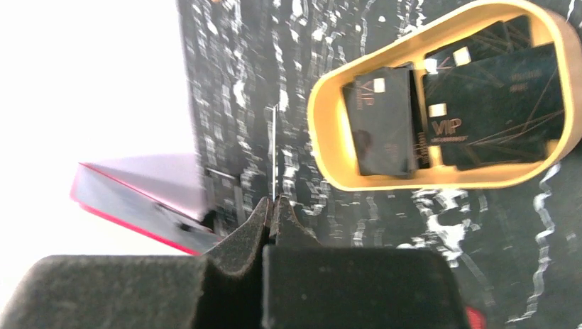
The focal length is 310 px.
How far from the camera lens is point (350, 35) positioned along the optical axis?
11.42 inches

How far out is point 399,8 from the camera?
0.244 m

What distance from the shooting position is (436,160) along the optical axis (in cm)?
23.6

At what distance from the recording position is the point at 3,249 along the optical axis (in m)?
0.596

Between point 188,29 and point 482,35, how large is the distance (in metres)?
0.580

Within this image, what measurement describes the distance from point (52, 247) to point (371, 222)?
26.87 inches

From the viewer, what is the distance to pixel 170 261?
0.107ft

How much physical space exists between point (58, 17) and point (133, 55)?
13.8 cm

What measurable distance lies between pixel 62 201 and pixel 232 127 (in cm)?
41.4

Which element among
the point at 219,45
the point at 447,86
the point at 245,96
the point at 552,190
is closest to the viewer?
the point at 552,190

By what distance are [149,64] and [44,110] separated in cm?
22.2

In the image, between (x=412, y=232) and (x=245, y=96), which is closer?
(x=412, y=232)

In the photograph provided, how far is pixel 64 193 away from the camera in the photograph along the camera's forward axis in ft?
2.088

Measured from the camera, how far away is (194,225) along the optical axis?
63.7 cm

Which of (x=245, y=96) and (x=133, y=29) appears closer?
(x=245, y=96)

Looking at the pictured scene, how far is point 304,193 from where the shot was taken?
1.314ft

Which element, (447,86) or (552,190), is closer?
(552,190)

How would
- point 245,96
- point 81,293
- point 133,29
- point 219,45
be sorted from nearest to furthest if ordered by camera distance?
point 81,293
point 245,96
point 219,45
point 133,29

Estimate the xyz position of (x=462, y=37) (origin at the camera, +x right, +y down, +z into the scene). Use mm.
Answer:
(114, -84, 203)

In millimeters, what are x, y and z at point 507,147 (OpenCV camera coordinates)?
(136, -10, 192)

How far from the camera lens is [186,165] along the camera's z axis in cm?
77.5

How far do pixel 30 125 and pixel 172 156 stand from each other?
27.5cm

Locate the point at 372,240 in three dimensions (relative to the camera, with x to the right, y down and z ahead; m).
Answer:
(0.084, 0.078, 0.318)
